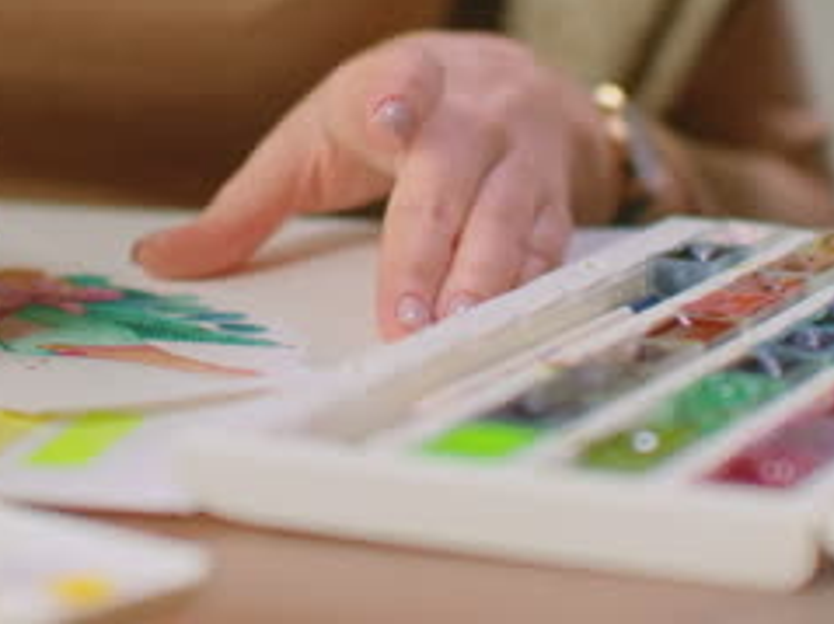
Measured from the camera, the bracelet at pixel (x=633, y=155) is 82.9 centimeters away.
The picture puts point (x=40, y=54) at a depth of 84.5 centimeters.
The segment joining the bracelet at pixel (x=633, y=155) and point (x=270, y=231) has a length of 14.7 centimeters.
The z-distance from the camera to point (x=270, y=231) is 72.2 centimeters.
